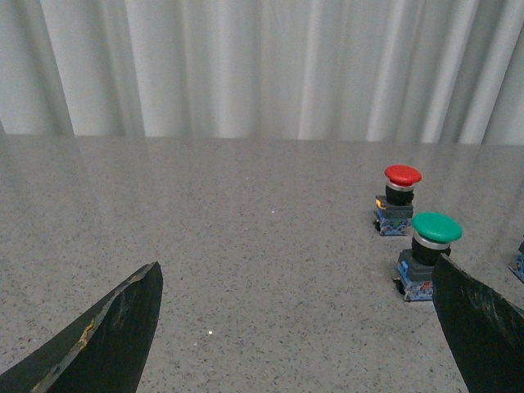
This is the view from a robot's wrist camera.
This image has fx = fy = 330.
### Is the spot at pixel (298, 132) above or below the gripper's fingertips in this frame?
above

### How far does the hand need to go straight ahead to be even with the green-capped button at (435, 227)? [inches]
5.5 in

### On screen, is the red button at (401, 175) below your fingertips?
no

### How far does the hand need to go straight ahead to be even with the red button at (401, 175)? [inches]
9.3 in

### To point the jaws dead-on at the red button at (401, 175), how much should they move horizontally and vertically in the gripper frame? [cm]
right 14.1 cm, then down 8.1 cm

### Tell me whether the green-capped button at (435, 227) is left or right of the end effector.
right

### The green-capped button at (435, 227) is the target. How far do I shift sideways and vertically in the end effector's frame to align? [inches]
right 5.2 in, then down 3.2 in

